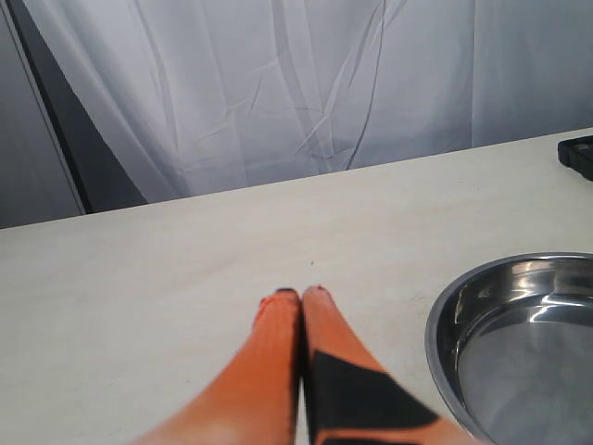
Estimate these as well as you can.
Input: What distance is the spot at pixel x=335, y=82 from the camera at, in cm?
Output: around 72.9 cm
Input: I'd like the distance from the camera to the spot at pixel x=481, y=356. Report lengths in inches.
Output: around 14.7 in
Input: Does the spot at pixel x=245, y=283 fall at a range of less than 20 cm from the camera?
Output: no
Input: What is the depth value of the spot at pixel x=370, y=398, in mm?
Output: around 71 mm
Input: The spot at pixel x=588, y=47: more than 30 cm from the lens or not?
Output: yes
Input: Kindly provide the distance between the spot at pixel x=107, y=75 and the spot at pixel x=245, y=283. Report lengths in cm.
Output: around 40.4 cm
